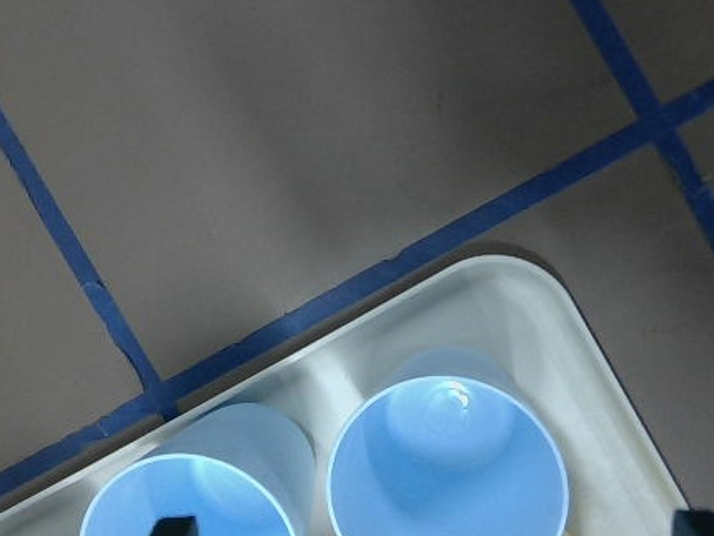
### Please tell me the depth of point 536,72 as seen from the camera. [cm]
30.5

### What is the depth value of point 115,503 in cm?
27.8

### the depth at point 570,430 in cm?
32.1

### Point 293,533 and point 10,157: which is further from the camera?
point 10,157

